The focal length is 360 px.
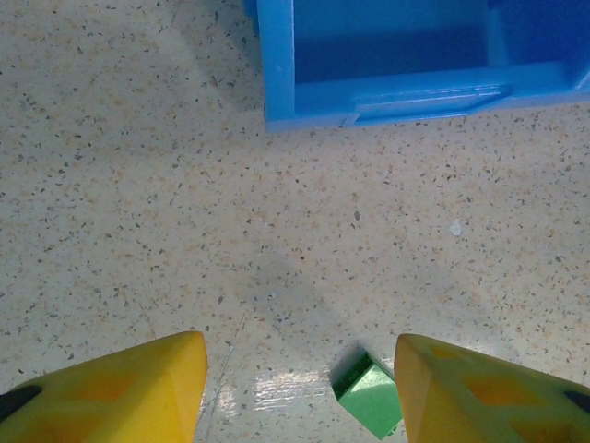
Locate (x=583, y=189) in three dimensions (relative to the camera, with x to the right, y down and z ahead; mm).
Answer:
(185, -20, 228)

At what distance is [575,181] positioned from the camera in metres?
0.227

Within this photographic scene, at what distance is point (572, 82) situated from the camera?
6.33 inches

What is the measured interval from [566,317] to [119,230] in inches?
11.24

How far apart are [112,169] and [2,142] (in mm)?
59

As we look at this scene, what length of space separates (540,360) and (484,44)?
0.203 meters

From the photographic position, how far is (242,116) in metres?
0.206

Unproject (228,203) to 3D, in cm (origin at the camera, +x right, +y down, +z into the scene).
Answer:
(-3.9, -1.0, 20.8)

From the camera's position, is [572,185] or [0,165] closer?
[0,165]

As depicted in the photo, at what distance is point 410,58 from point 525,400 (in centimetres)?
19.5

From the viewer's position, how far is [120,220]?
0.666ft

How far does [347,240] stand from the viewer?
0.216 m

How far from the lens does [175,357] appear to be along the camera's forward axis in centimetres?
7.5

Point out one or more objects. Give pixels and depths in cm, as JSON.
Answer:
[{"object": "green lego", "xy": [368, 398], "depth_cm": 20.9}]

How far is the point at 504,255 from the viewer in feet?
0.741

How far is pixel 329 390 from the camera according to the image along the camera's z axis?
0.726ft

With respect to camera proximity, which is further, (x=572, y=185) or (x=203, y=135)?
(x=572, y=185)

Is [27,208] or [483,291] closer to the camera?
[27,208]
